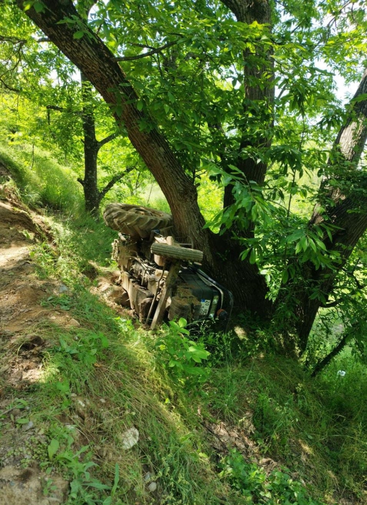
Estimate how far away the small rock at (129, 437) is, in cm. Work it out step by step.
Edges: (130, 427), (130, 448)
Actual size: about 15.3 cm
Size in pixels = 448 - 427 = 21 px
Focal length: about 300 px
Depth = focal length * actual size / size in pixels = 300 * 15.3 / 21 = 218.6 cm
